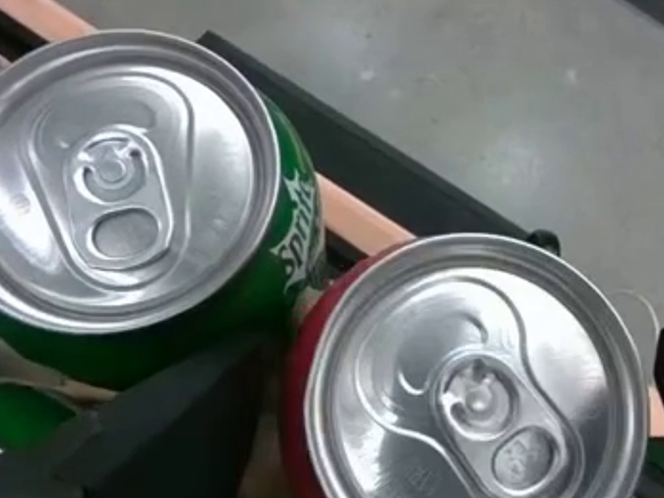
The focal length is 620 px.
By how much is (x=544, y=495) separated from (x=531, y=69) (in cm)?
128.0

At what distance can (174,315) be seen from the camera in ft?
0.30

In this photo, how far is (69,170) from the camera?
0.10 m

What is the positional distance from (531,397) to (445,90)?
3.962 feet

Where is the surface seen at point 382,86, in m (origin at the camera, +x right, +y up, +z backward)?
(0.105, 0.323, -1.237)

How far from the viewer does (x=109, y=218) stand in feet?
0.32

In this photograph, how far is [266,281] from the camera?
0.336ft

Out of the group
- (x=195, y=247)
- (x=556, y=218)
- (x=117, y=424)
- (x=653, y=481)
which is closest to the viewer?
(x=117, y=424)

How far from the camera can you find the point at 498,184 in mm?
1167

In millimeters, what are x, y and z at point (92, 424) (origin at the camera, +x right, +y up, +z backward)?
(-26, -20, -73)

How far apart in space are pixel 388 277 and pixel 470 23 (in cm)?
130.3

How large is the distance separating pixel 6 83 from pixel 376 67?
3.943ft

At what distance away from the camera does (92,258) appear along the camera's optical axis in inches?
3.72

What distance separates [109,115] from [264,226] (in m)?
0.03

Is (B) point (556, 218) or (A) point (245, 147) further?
(B) point (556, 218)

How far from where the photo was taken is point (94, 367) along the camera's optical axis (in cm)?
10.2

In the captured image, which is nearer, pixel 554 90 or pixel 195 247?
pixel 195 247

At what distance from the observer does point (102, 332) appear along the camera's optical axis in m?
0.09

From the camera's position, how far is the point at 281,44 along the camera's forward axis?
127.0cm

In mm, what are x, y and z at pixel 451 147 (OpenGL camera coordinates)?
(235, 197, -1192)

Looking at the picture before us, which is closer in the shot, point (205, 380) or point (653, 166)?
point (205, 380)

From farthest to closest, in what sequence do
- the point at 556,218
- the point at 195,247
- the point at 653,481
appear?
1. the point at 556,218
2. the point at 653,481
3. the point at 195,247

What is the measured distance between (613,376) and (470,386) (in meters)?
0.02
